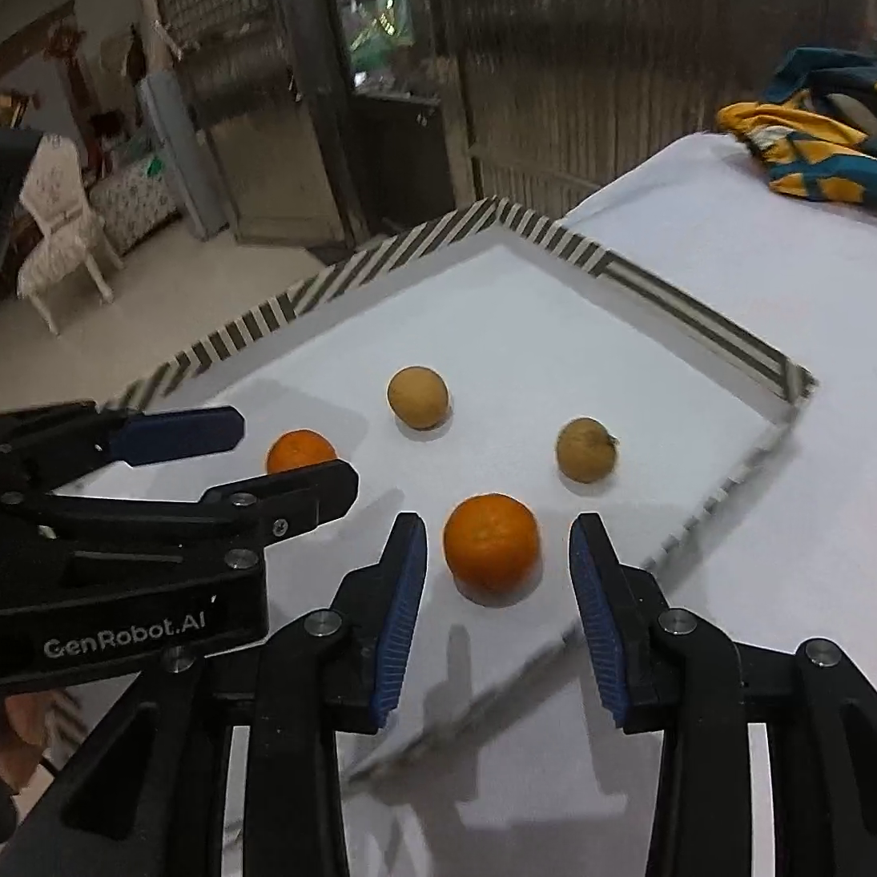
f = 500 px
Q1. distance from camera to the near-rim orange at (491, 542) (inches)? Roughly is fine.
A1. 6 inches

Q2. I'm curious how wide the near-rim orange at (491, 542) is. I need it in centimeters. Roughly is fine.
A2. 3 centimeters

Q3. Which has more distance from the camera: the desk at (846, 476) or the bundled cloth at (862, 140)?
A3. the bundled cloth

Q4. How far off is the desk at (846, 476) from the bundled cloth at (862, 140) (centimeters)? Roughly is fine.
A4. 34 centimeters

